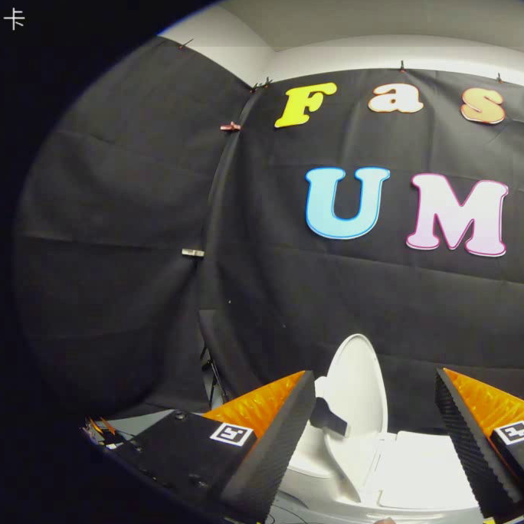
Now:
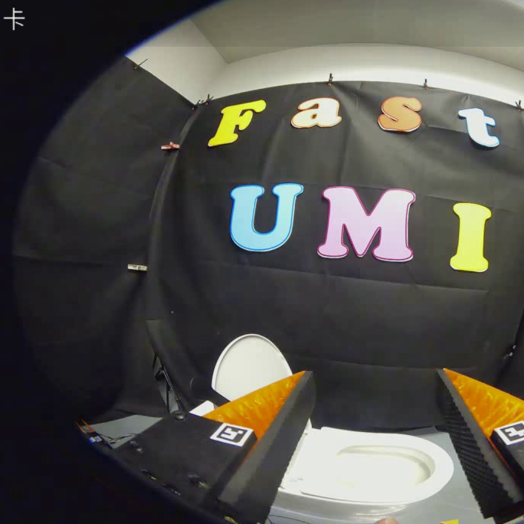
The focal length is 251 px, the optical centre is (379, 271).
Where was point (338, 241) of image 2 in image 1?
[430, 232]
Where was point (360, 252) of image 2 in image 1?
[452, 244]
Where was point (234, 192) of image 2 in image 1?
[310, 174]
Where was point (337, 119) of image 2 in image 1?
[418, 105]
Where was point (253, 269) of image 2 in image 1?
[331, 258]
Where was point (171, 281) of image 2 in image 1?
[233, 268]
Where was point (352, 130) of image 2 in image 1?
[436, 118]
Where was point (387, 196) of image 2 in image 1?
[479, 187]
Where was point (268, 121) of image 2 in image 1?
[341, 104]
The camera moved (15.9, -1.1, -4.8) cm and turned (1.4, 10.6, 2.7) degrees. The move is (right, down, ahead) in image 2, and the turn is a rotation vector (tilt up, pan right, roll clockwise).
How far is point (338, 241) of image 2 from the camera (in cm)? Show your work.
Match in image 1: (430, 232)
Lens distortion: too large to triangulate
Estimated depth ≈ 90.0 cm
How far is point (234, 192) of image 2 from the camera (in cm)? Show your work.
Match in image 1: (310, 174)
Lens distortion: too large to triangulate
Estimated depth ≈ 88.3 cm
